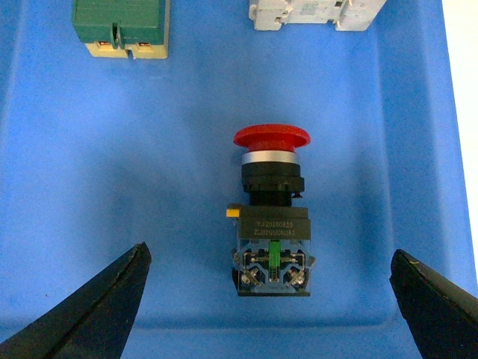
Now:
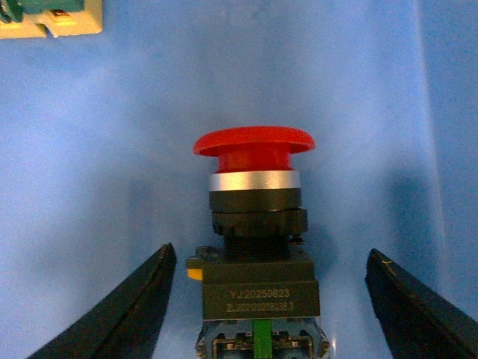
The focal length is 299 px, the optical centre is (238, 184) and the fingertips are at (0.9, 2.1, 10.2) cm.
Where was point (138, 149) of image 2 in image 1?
[186, 138]
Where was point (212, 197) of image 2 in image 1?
[244, 168]
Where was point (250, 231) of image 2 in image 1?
[270, 187]
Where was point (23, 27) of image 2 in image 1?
[115, 50]
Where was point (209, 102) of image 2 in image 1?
[236, 110]
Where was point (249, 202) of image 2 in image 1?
[269, 169]
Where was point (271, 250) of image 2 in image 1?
[281, 200]
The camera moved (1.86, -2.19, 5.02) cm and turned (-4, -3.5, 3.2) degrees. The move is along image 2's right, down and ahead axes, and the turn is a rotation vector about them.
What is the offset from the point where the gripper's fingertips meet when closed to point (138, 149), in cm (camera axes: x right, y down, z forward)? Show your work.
Match in image 1: (186, 138)
Lens distortion: small
Without the rotation = (186, 138) rotated by (4, 3.5, -3.2) degrees = (201, 119)
Parallax in x = 201 - 138 = 63 px
Pixels from centre = 201 - 238 = -37 px
Depth = (focal length × move right - pixels from centre × move ahead) / parallax = (299 × 1.86 - (-37) × 5.02) / 63 = (556.14 - (-185.74)) / 63 = 741.88 / 63 = 11.8 cm
Right of the camera = (x - centre x) × depth / focal length = (138 - 238) × 11.8 / 299 = -3.9 cm
Down from the camera = (y - centre y) × depth / focal length = (149 - 184) × 11.8 / 299 = -1.4 cm
Offset = (right, down, depth) - fingertips = (-3.9, -1.4, 11.8) - (0.9, 2.1, 10.2) = (-4.8, -3.5, 1.6) cm
Is that point where the fingertips would close? no
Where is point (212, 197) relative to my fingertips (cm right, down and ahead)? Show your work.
Match in image 1: (244, 168)
Lens distortion: small
Without the rotation = (244, 168) rotated by (4, 3.5, -3.2) degrees = (261, 146)
Parallax in y = 146 - 197 = -51 px
Pixels from centre = 146 - 184 = -38 px
Depth = (focal length × move down - pixels from centre × move ahead) / parallax = (299 × (-2.19) - (-38) × 5.02) / (-51) = (-654.81 - (-190.76)) / (-51) = -464.05 / (-51) = 9.1 cm
Right of the camera = (x - centre x) × depth / focal length = (212 - 238) × 9.1 / 299 = -0.8 cm
Down from the camera = (y - centre y) × depth / focal length = (197 - 184) × 9.1 / 299 = 0.4 cm
Offset = (right, down, depth) - fingertips = (-0.8, 0.4, 9.1) - (0.9, 2.1, 10.2) = (-1.7, -1.7, -1.1) cm
Is that point where the fingertips would close? no
